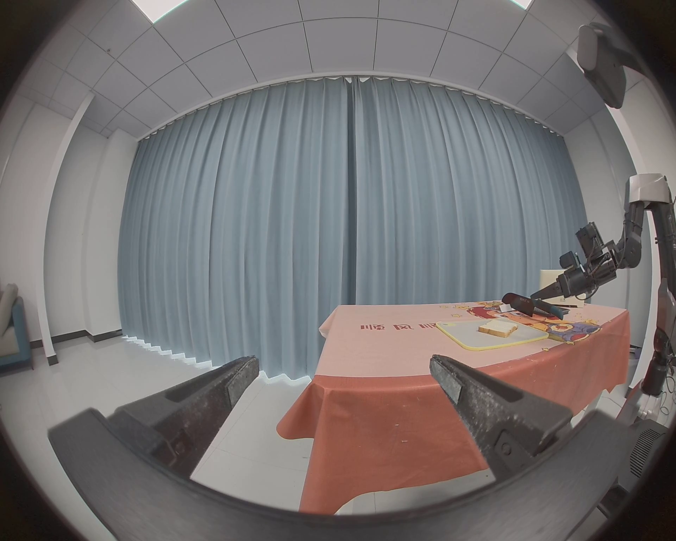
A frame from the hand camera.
Check whether the distance from the camera to point <484, 299> exceeds 65 cm. (Y/N)
Y
Check whether the distance from the camera to point <284, 293> exceeds 200 cm. (Y/N)
N
Check whether the distance from the camera to point <302, 216> exceeds 55 cm. (Y/N)
Y
Check whether the distance from the camera to point <171, 321> exceeds 60 cm. (Y/N)
Y
Check whether the distance from the camera to point <354, 269> exceeds 60 cm. (Y/N)
Y
Check whether the distance from the camera to point <412, 353> exceeds 15 cm. (Y/N)
Y
What is the Euclidean distance between point <426, 265> and point <484, 299>, in cm?
About 60 cm
Give the depth of point <426, 265> relative to the camera. Measure in cm.
About 127 cm
